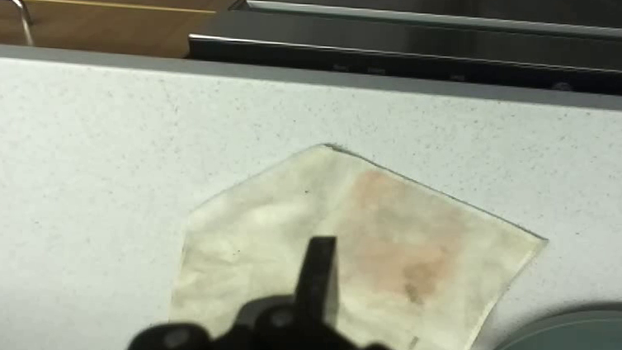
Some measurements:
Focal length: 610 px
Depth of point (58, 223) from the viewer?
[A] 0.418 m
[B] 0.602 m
B
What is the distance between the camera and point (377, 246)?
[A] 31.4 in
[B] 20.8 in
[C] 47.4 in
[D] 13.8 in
B
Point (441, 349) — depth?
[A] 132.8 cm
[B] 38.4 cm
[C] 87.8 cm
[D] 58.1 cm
D
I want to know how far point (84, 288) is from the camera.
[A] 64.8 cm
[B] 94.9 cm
A
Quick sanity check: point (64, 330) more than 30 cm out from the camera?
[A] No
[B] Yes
B
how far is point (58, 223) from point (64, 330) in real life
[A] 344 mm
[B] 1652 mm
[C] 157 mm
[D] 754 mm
C
